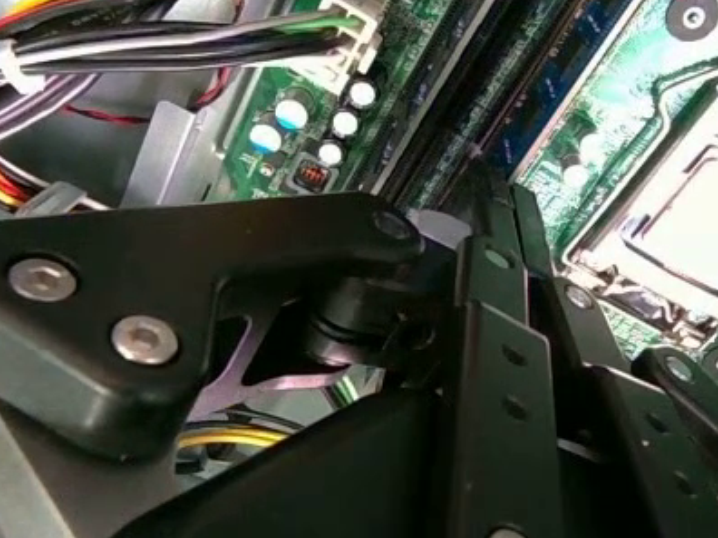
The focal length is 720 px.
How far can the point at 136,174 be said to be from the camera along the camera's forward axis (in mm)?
208

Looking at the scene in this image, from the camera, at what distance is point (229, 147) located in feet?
0.641

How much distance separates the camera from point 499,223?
138 millimetres

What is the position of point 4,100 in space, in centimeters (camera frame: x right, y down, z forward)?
(-6.3, -3.0, 13.5)

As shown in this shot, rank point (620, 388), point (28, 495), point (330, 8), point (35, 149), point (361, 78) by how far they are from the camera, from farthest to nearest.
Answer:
point (35, 149) > point (361, 78) > point (330, 8) > point (620, 388) > point (28, 495)

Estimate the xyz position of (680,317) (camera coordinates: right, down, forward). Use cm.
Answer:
(9.1, 1.4, 19.5)

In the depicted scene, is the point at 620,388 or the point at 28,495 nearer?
the point at 28,495

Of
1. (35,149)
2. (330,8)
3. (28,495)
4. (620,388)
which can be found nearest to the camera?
(28,495)

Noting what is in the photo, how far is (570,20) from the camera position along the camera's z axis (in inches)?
6.14

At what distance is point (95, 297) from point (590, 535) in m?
0.059

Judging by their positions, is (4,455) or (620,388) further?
(620,388)

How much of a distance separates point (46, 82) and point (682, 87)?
13.6 centimetres

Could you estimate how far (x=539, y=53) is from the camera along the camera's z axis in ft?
0.529

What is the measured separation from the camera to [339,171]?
18.3cm

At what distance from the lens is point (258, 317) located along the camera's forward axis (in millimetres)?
101

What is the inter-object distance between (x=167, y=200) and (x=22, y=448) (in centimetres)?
14.7

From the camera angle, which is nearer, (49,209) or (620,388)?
(620,388)

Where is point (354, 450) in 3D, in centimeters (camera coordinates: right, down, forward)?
(0.0, 1.9, 7.7)

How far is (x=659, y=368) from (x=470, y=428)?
0.179 ft

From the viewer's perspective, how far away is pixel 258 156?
19.2 cm

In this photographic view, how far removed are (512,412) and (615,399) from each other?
20 millimetres

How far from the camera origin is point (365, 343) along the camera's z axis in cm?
11.3

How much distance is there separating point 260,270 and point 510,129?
100 mm
